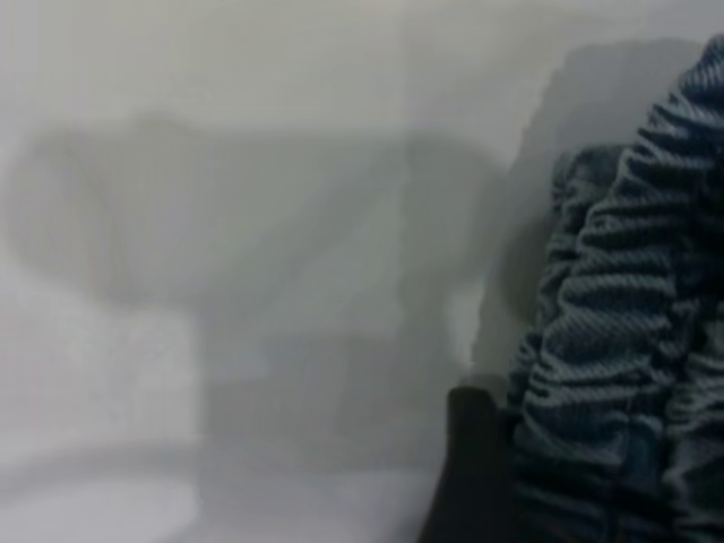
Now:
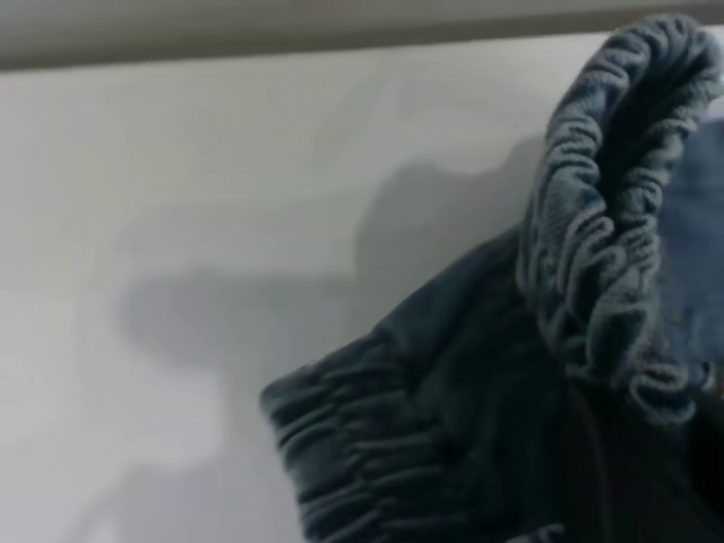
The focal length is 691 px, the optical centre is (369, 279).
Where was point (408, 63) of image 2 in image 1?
out of view
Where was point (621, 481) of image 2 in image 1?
on the gripper
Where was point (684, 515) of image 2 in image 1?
on the gripper
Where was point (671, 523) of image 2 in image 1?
on the gripper
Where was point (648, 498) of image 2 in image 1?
on the gripper
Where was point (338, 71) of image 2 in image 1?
out of view
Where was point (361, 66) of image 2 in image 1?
out of view
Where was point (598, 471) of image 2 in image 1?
on the gripper
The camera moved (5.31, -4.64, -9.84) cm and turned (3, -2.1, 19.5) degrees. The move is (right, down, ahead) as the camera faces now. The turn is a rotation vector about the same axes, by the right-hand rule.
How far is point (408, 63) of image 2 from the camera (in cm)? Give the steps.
Same point in image 1: out of view, so can't triangulate
Estimated depth ~ 26.7 cm
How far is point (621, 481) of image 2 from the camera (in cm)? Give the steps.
Same point in image 1: it moves with the camera, so can't triangulate
Estimated depth ~ 9.5 cm
